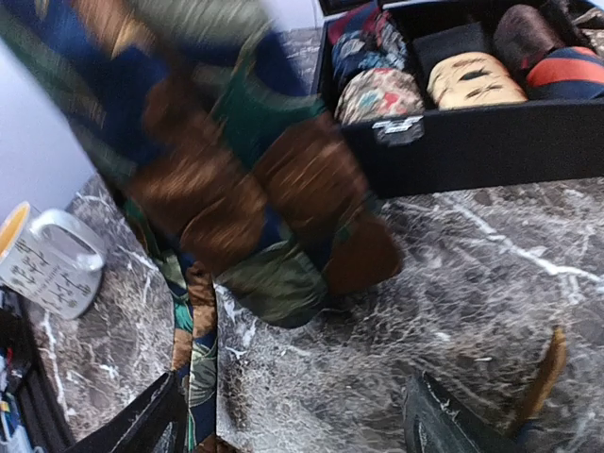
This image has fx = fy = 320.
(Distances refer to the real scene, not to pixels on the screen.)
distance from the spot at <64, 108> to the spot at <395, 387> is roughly 207 mm
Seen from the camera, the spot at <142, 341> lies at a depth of 255 mm.
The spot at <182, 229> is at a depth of 114 mm.
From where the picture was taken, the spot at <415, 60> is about 250 mm away.
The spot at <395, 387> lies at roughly 167 mm from the camera.
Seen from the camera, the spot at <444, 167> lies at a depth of 212 mm.
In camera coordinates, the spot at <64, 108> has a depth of 82 mm.
